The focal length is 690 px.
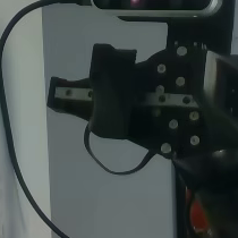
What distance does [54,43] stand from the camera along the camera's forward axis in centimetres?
132.7

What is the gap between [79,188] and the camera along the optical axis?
4.602 ft

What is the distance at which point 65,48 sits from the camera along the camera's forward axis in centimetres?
132.9

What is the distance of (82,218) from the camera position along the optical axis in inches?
55.61
